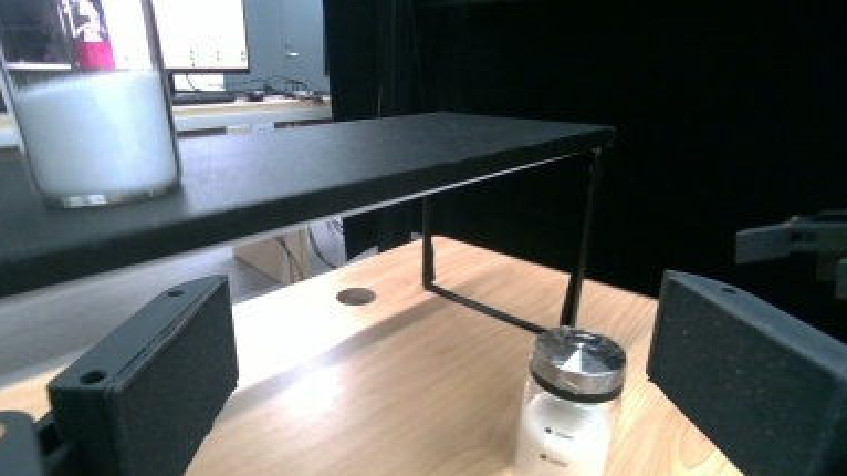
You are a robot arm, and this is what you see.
the jar seen at (569,419) distance from the shiny metal lid seen at (578,359): 42 mm
the shiny metal lid - width: 58 mm
